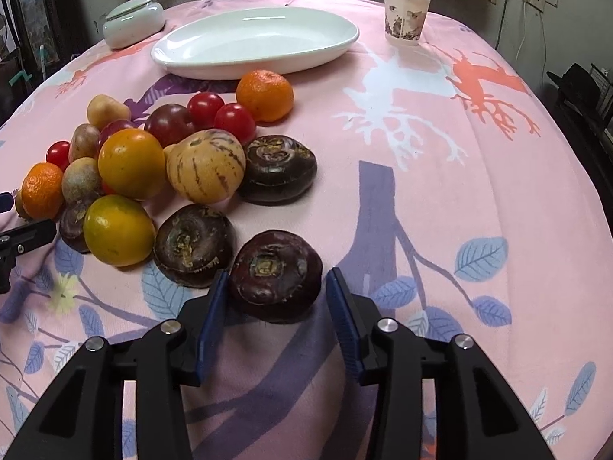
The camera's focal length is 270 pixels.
The z-distance from the camera to the white oval plate at (x=226, y=45) is 302 mm.
The true width of the dark purple fruit at (x=277, y=270) is 39 mm.
Looking at the orange at (x=265, y=92) and the paper cup at (x=407, y=6), the camera sits closer to the orange.
The scene depth at the dark purple fruit at (x=277, y=270) is 106 mm.
